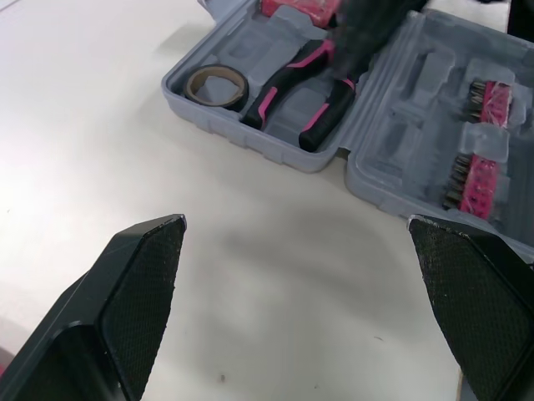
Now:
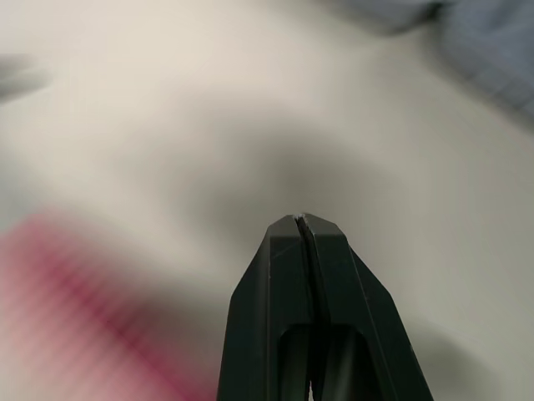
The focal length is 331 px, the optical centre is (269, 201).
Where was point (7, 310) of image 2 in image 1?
out of view
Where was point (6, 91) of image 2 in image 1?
out of view
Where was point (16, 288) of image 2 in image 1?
out of view
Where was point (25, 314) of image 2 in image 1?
out of view
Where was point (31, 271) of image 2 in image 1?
out of view
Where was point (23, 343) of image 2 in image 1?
out of view
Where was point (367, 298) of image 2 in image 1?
on the gripper
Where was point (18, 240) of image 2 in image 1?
out of view
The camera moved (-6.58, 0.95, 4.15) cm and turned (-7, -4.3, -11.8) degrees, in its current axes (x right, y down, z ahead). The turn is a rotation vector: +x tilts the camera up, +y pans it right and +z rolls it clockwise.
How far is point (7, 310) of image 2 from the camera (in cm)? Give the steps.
Match in image 1: out of view, so can't triangulate
Depth ≈ 10.7 cm
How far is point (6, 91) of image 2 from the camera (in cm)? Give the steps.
Match in image 1: out of view, so can't triangulate
Depth ≈ 14.5 cm
